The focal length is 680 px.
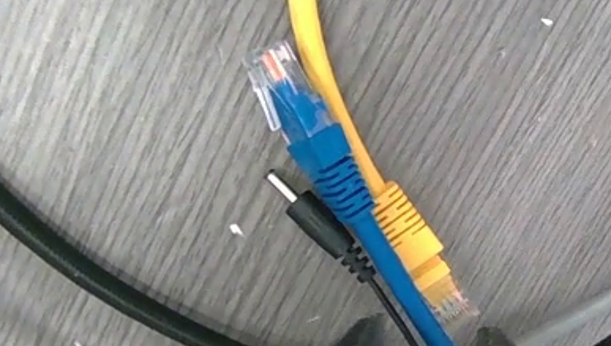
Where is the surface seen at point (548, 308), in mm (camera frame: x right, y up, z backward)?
(74, -41, -197)

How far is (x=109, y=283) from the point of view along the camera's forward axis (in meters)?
0.17

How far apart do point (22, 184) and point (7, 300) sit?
3.0 centimetres

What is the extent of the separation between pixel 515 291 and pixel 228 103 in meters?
0.10

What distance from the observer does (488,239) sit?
188 mm

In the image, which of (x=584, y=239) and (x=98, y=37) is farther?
(x=584, y=239)

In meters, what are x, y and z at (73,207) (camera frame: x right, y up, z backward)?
(-0.053, -0.009, -0.173)

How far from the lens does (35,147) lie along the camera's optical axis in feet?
0.55

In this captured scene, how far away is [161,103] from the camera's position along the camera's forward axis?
0.17 m

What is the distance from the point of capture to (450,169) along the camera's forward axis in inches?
7.12

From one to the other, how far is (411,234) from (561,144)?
0.05 meters

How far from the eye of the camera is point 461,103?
0.577 ft

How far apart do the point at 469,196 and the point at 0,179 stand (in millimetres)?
113

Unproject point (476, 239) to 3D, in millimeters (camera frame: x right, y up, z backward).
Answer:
(48, -18, -187)

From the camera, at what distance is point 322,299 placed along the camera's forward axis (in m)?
0.19

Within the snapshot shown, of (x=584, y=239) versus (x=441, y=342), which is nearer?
(x=441, y=342)

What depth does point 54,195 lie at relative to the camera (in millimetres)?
172

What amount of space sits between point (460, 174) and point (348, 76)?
4.0cm

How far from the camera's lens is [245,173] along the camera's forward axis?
175 mm

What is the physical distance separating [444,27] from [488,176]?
4.1cm
